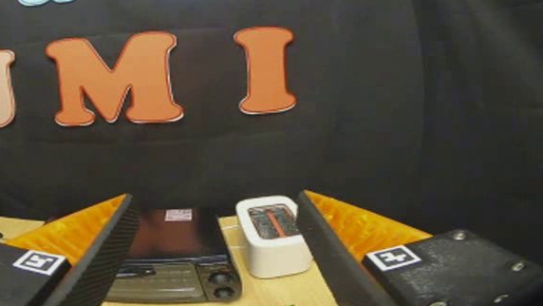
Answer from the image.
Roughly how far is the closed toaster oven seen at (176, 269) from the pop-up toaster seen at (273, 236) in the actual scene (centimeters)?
20.9 cm
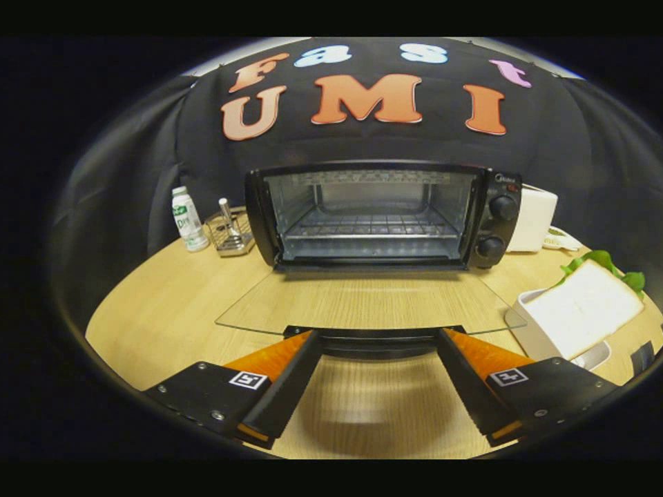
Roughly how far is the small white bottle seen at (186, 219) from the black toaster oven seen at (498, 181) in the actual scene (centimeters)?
62.3 cm
